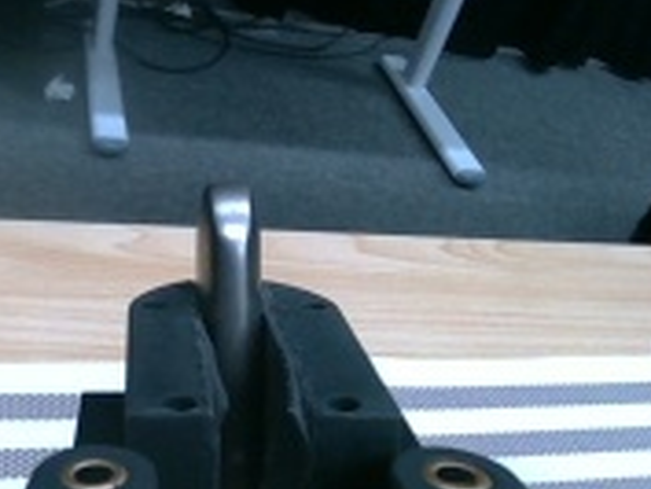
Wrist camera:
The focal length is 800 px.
Operator: Could you estimate how much farther the spot at pixel [75, 181] is from the camera than the spot at pixel [461, 465]?
A) 0.5 feet B) 1.0 feet C) 4.2 feet D) 2.0 feet
Robot: C) 4.2 feet
Operator: Estimate the distance from the camera to the spot at pixel [634, 27].
A) 5.1 feet B) 7.7 feet C) 11.6 feet D) 17.6 feet
Robot: B) 7.7 feet
Operator: In this picture, how far from the camera is the spot at pixel [446, 90]?
A) 6.7 feet B) 4.1 feet
Robot: A) 6.7 feet
Operator: Which is farther away in this picture, the spot at pixel [406, 185] or the spot at pixel [439, 332]?
A) the spot at pixel [439, 332] B) the spot at pixel [406, 185]
Robot: B) the spot at pixel [406, 185]
Operator: What is the distance between the camera and the spot at pixel [546, 417]?
A) 2.2 feet B) 1.1 feet C) 4.3 feet D) 8.4 feet
Robot: B) 1.1 feet
